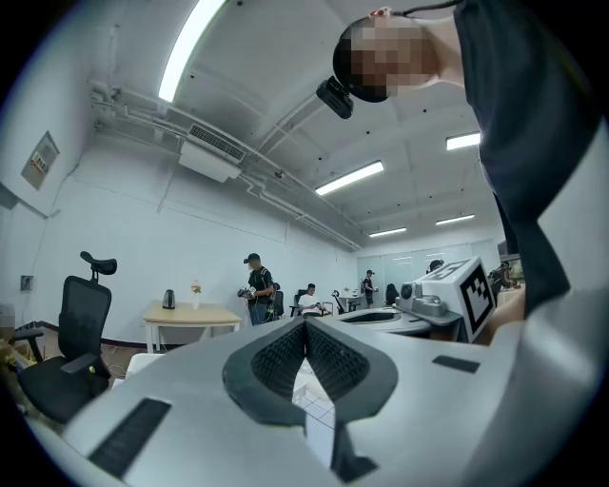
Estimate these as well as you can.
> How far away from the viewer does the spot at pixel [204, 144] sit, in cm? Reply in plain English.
The spot at pixel [204, 144] sits about 151 centimeters away.
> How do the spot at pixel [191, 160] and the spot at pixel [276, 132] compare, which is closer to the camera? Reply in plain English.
It looks like the spot at pixel [191, 160] is nearer.
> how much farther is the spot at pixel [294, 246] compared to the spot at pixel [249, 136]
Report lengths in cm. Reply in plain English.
Estimated 163 centimeters.
